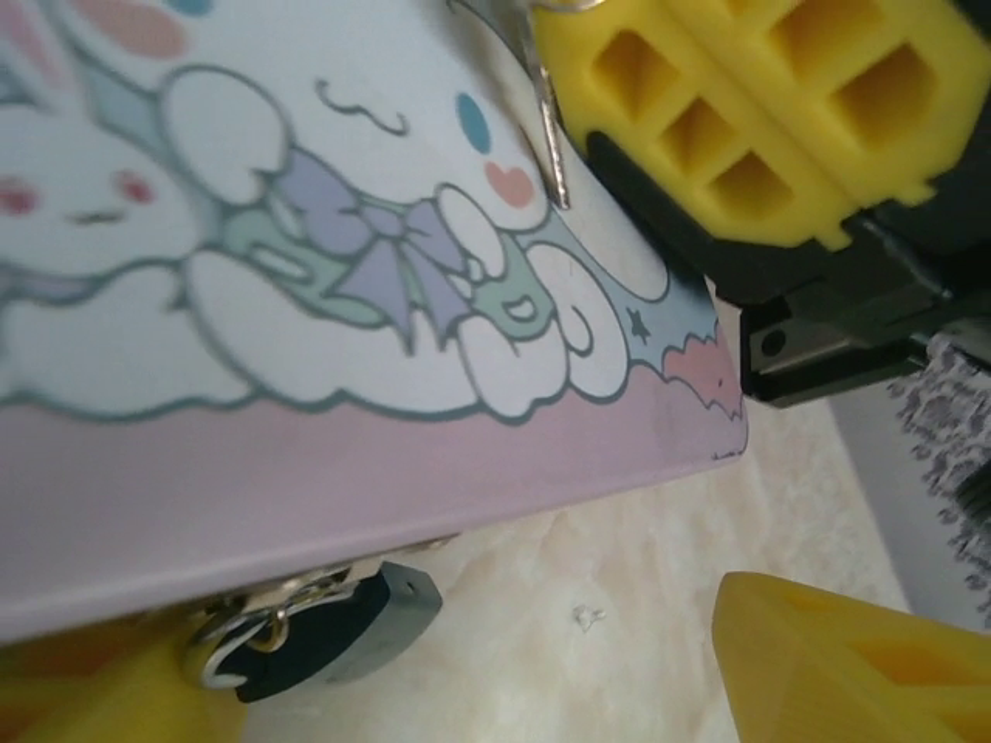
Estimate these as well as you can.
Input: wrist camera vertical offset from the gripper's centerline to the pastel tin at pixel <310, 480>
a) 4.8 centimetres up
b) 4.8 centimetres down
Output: a
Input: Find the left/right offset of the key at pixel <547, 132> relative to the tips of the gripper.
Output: 0.8 centimetres right.
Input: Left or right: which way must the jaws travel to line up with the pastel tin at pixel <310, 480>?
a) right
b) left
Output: b
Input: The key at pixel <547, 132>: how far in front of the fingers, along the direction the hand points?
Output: 2.2 centimetres.
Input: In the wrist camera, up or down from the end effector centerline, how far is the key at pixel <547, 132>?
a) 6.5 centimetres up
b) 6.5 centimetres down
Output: a
